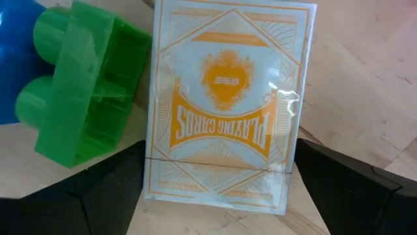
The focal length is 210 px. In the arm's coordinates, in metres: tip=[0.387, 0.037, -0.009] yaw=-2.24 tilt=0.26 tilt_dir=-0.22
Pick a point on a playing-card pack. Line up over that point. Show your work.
Playing-card pack: pixel (225, 108)
Where the gripper would land: (228, 152)
Offset right in the picture ≈ -0.002 m
Offset up in the picture ≈ 0.024 m
Picture right, in the arm's axes = (cos(yaw), sin(yaw)) = (cos(-2.24), sin(-2.24)) = (-0.620, -0.784)
Picture up, in the arm's axes = (-sin(yaw), cos(yaw)) = (0.784, -0.620)
Move = offset right * picture right + offset up * picture up = -0.002 * (-0.620, -0.784) + 0.024 * (0.784, -0.620) = (0.020, -0.013) m
New position = tip + move = (0.387, 0.037) + (0.020, -0.013) = (0.407, 0.024) m
Distance to move = sqrt(0.020^2 + (-0.013)^2) = 0.024 m
Lined up before the move (within 0.02 m)? 0.024 >= 0.02, so no
